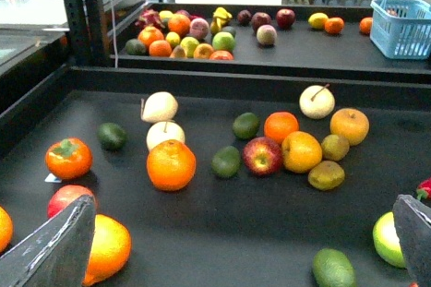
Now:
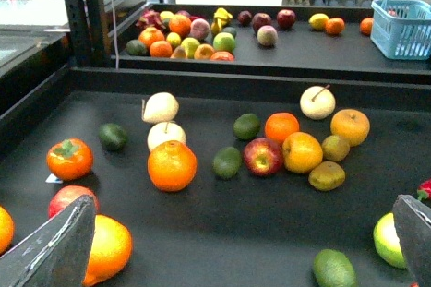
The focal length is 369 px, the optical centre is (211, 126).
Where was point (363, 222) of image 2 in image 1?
[362, 221]
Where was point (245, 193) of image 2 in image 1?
[244, 192]
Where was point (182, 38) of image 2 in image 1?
[181, 37]
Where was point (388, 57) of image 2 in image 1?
[387, 57]
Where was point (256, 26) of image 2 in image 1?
[255, 25]
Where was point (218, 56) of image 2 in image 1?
[217, 56]
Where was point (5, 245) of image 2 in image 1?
[3, 244]
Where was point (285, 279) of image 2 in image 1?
[285, 278]
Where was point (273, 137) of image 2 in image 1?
[272, 137]
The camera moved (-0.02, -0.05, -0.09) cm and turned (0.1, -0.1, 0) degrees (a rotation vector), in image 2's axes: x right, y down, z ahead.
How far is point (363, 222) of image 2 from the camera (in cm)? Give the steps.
In image 1: (362, 221)
Lens distortion: small
Without the rotation = (362, 221) rotated by (-0.1, 0.1, 0) degrees = (363, 222)
Shift in x = 363 − 363 = 0 px, too small to triangulate
Depth by eye ≈ 64.5 cm
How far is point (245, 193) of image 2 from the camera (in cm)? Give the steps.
In image 1: (244, 192)
Lens distortion: small
Without the rotation = (244, 192) rotated by (-0.1, 0.1, 0) degrees = (245, 193)
Shift in x = 245 − 245 = 0 px, too small to triangulate
Depth by eye ≈ 71.7 cm
